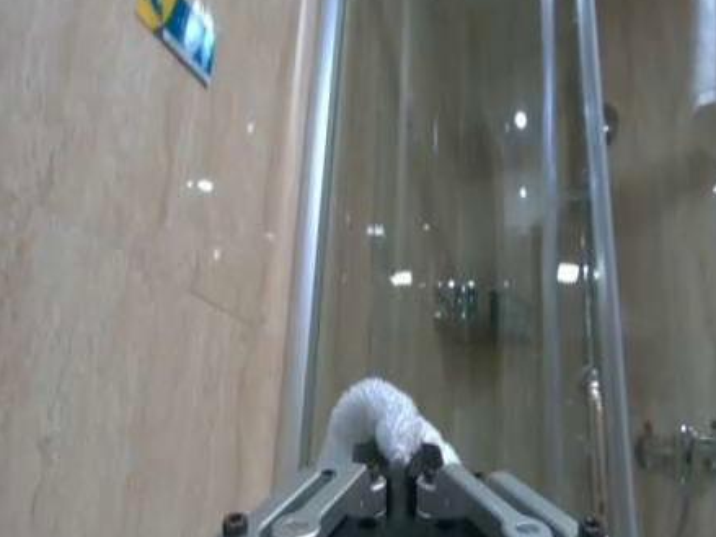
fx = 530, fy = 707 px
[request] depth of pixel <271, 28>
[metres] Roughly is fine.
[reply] Approximately 0.83 metres
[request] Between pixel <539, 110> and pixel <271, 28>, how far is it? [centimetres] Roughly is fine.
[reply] Approximately 41 centimetres
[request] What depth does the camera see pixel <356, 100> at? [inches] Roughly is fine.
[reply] Approximately 38 inches
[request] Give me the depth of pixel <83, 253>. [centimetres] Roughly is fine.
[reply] Approximately 52 centimetres
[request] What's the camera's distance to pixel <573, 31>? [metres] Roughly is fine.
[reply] Approximately 0.76 metres
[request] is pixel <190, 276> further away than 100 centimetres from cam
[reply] No
